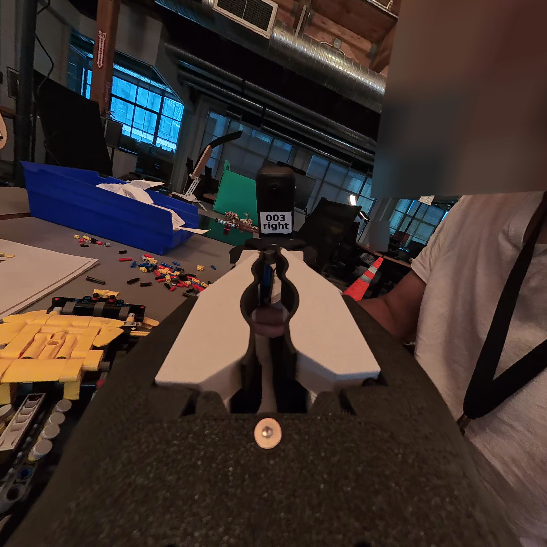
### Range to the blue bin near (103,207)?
0.46 metres.

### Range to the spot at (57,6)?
3.68 metres.

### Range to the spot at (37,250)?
0.35 metres.

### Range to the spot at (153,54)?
4.34 metres.

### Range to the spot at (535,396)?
0.20 metres.

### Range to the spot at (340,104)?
4.70 metres.

